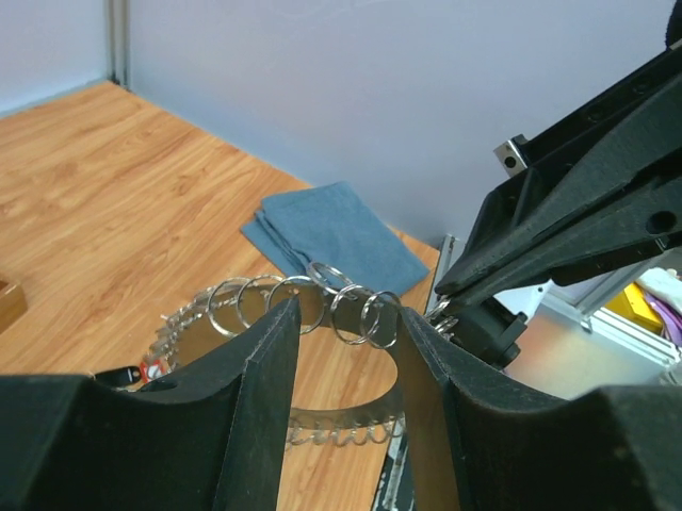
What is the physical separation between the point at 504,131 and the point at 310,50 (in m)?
0.347

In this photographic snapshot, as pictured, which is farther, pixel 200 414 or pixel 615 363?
pixel 615 363

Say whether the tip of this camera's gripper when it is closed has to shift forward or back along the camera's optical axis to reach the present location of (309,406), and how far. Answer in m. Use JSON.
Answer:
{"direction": "forward", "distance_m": 0.329}

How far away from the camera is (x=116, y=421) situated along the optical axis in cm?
4.1

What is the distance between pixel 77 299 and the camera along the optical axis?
0.469 m

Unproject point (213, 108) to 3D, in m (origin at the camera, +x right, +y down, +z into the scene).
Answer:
(-0.262, -0.296, 0.811)

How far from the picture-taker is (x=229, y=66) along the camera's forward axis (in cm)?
75.1

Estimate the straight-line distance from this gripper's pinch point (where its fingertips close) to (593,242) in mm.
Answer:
93

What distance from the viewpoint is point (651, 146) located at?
0.468ft

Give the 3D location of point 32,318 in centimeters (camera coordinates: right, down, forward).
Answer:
(-33.5, 6.3, 43.6)

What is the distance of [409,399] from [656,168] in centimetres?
12.2

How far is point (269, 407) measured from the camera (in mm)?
98

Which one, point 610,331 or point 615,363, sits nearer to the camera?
point 615,363

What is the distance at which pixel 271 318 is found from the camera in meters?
0.120

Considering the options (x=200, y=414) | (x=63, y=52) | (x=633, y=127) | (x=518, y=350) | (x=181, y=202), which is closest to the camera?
(x=200, y=414)

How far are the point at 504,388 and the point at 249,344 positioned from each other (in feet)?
0.188

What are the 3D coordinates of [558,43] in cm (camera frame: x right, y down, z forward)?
(29.6, -30.3, 57.7)

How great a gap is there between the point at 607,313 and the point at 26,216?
38.87 inches

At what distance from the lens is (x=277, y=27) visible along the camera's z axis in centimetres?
68.5

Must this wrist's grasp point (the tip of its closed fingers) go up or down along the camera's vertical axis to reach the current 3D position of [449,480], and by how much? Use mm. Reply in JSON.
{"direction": "down", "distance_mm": 19}

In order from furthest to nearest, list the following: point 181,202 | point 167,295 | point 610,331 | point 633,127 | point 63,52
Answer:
point 610,331 → point 63,52 → point 181,202 → point 167,295 → point 633,127

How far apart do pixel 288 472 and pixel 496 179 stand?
56.4 cm

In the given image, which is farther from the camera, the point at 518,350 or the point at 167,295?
the point at 167,295

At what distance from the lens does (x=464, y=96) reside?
2.157ft

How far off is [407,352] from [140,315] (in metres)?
0.449

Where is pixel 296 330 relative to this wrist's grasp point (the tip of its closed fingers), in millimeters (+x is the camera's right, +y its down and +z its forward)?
(-16, 5, -10)

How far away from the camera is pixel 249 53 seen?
0.727 m
